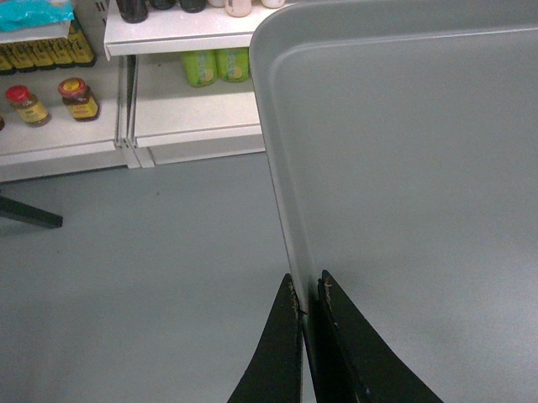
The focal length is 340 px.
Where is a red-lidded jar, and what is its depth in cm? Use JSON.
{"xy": [79, 100], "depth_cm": 94.6}
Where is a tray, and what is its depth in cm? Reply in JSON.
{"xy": [397, 105], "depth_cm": 14.0}
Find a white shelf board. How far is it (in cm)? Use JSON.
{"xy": [176, 112], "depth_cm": 104.2}
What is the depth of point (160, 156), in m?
1.121
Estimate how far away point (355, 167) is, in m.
0.125
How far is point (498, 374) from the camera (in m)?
0.091
